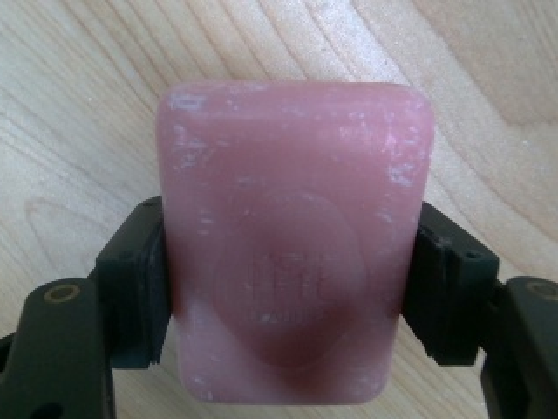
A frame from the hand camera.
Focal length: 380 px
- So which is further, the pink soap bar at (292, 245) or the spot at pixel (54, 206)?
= spot at pixel (54, 206)
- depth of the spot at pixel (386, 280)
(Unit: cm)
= 7.0
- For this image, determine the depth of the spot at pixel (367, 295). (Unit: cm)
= 7.0
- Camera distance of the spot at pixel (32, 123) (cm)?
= 9.3
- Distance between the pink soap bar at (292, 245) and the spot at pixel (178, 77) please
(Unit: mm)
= 54
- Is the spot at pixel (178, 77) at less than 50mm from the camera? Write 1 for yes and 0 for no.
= 0
